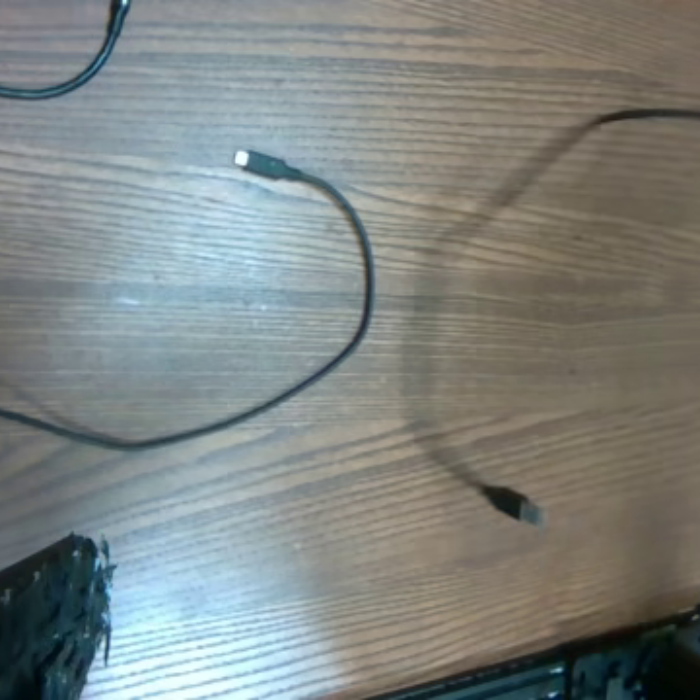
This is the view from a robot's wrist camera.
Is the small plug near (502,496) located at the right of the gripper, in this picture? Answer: yes
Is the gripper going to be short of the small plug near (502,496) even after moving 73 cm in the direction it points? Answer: no
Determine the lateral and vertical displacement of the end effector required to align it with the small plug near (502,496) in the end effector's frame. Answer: 6.8 cm right; 25.3 cm down
